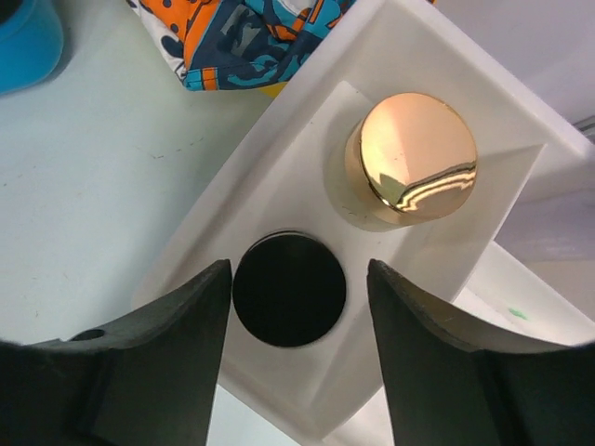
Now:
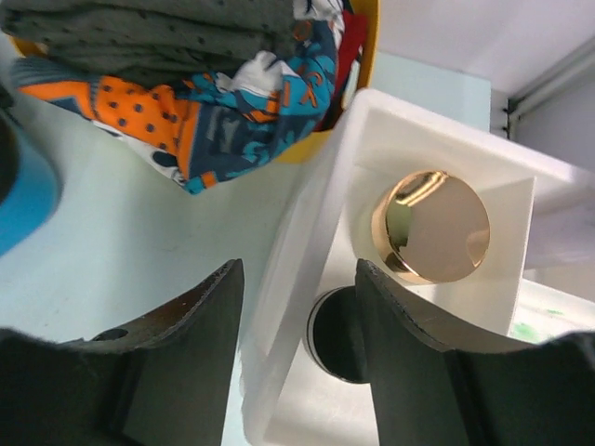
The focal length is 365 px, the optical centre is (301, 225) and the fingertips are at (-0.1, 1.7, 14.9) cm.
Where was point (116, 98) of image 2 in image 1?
out of view
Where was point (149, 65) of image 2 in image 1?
out of view
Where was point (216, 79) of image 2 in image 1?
out of view
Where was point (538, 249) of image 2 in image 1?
[520, 232]
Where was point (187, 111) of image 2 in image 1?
out of view
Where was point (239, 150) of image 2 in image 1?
[250, 58]
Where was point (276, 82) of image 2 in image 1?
[312, 2]
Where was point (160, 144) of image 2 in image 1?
[172, 25]
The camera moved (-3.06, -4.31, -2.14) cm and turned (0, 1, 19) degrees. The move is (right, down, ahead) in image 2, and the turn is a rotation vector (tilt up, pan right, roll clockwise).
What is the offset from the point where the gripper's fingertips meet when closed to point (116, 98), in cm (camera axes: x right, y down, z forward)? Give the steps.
Match in image 1: out of view, so can't triangulate
Depth by eye ≈ 26.8 cm
Right of the camera ≈ -13.8 cm
Down from the camera ≈ -9.4 cm
Offset = (right, down, depth) − fingertips = (-13.8, -9.4, 26.8) − (-0.1, 1.7, 14.9) = (-13.7, -11.1, 11.9) cm
Is that point where the fingertips would close? no
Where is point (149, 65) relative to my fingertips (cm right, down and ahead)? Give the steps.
Match in image 1: out of view, so can't triangulate
Depth by eye ≈ 29.5 cm
Right of the camera ≈ -12.5 cm
Down from the camera ≈ -13.1 cm
Offset = (right, down, depth) − fingertips = (-12.5, -13.1, 29.5) − (-0.1, 1.7, 14.9) = (-12.4, -14.8, 14.6) cm
Is that point where the fingertips would close? no
